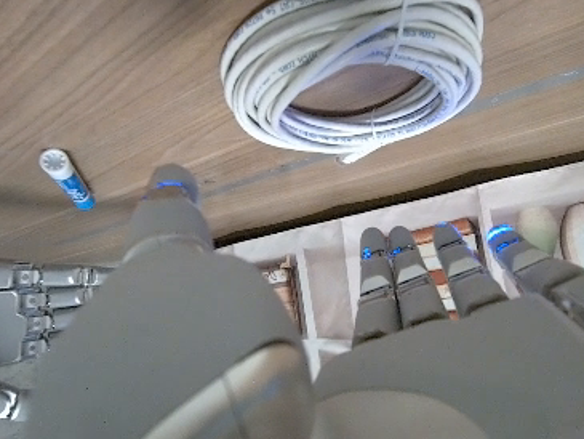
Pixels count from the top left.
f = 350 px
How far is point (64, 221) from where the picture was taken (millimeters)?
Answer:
533 mm
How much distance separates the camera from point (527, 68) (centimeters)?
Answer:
22.6 cm
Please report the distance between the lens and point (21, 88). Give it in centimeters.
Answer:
22.6 cm
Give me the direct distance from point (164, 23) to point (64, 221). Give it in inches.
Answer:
17.4 in
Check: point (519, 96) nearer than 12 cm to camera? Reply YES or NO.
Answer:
NO
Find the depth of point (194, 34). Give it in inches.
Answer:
7.4 in
